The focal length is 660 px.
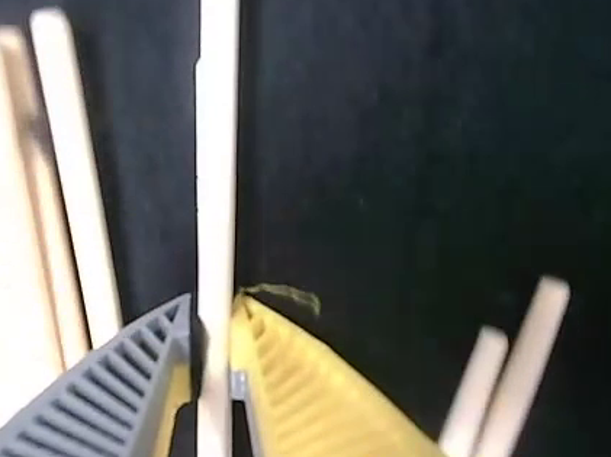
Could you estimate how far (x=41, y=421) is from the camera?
0.302 feet

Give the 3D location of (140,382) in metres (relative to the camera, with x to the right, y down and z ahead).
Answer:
(-0.026, 0.025, 0.104)

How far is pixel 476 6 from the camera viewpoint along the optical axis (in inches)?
4.70

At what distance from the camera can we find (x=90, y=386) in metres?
0.100

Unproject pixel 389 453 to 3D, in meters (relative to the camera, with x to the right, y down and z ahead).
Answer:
(0.011, 0.031, 0.093)

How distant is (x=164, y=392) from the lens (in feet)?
0.349

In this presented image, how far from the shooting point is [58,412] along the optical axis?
9.3 centimetres

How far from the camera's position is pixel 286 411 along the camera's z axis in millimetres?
101

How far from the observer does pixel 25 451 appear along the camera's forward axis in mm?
86

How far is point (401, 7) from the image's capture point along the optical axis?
118 mm

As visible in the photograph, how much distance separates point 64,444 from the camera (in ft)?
0.288

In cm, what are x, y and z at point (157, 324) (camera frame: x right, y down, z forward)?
(-2.7, 1.8, 11.9)
